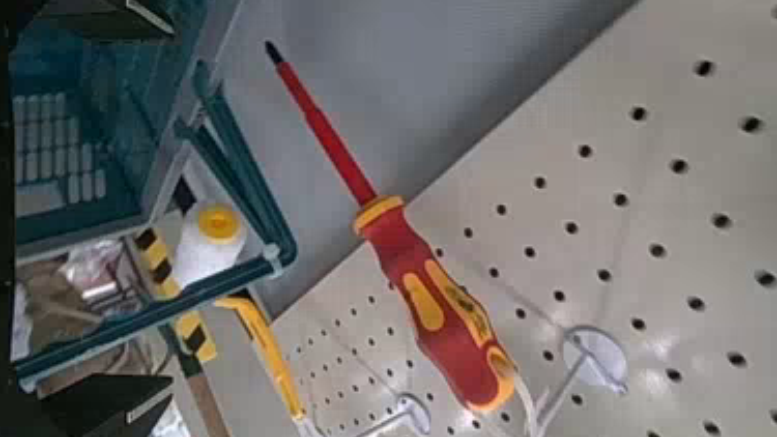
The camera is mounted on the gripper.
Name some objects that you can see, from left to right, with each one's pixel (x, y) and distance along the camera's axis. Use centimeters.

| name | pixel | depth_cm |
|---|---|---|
| white bottle yellow cap | [220, 224] | 30.4 |
| yellow handled tool | [245, 309] | 32.6 |
| red yellow screwdriver | [452, 328] | 18.1 |

